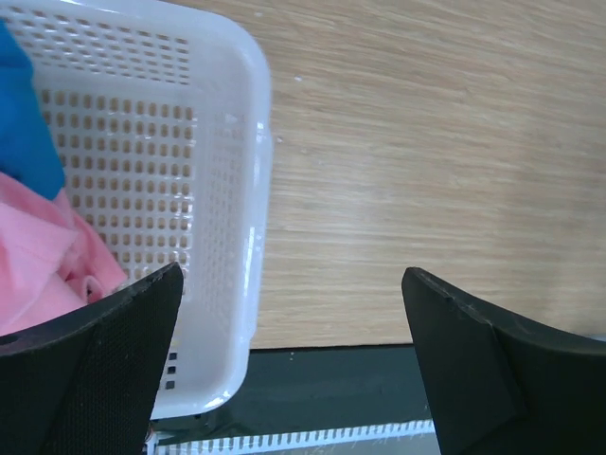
After going 6.9 cm forward, am I still short of the blue shirt near (17, 114)? Write 1 for yes and 0 for no.

1

After going 7.2 cm forward, am I still short of the basket near (232, 171)? Write 1 for yes and 0 for no.

1

After going 1 cm forward, am I still short of the pink shirt near (38, 257)? Write 1 for yes and 0 for no.

1

How far do the fingertips need to slide left or right to match up with the basket near (232, 171)? A rough figure will do.

left: 4 cm

